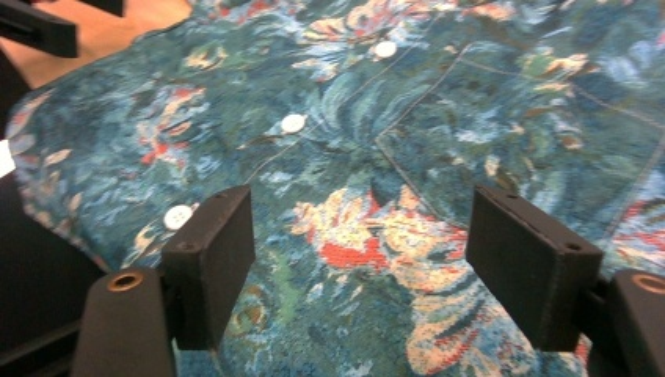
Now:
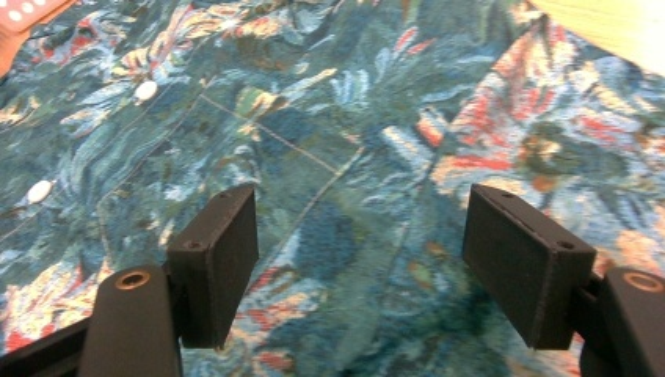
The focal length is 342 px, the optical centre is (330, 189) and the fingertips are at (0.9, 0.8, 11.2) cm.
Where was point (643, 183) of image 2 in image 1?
out of view
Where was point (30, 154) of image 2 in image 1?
[270, 90]
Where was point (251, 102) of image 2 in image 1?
[544, 66]
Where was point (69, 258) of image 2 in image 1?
[356, 185]
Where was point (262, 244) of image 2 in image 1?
[605, 183]
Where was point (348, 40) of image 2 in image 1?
[592, 32]
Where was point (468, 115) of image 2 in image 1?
out of view
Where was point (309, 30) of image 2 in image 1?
[534, 22]
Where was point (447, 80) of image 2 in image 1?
out of view
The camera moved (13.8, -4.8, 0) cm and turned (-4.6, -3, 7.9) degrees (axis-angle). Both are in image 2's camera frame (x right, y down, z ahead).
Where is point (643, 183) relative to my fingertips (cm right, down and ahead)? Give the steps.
Match in image 1: out of view, so can't triangulate
Estimated depth ~ 10.8 cm
Right of the camera = (x - centre x) * depth / focal length = (643 - 330) * 10.8 / 342 = 9.9 cm
Down from the camera = (y - centre y) * depth / focal length = (183 - 189) * 10.8 / 342 = -0.2 cm
From the fingertips = (right, down, depth) - fingertips = (9.9, -0.2, 10.8) - (0.9, 0.8, 11.2) = (9.0, -1.0, -0.4) cm
Between the fingers? no
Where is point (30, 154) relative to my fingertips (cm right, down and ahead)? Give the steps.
Match in image 1: (270, 90)
Lens distortion: small
Corrected for the turn = (270, 90) rotated by (4.6, 3, -7.9) degrees = (272, 69)
Parallax in x = 272 - 30 = 242 px
Pixels from centre = 272 - 330 = -58 px
Depth = (focal length * move right - pixels from centre * move ahead) / parallax = (342 * 13.8 - (-58) * 0) / 242 = (4719.6 - 0) / 242 = 4719.6 / 242 = 19.5 cm
Right of the camera ~ -17.3 cm
Down from the camera ~ -2.0 cm
From the fingertips = (right, down, depth) - fingertips = (-17.3, -2.0, 19.5) - (0.9, 0.8, 11.2) = (-18.2, -2.8, 8.3) cm
Between the fingers? no
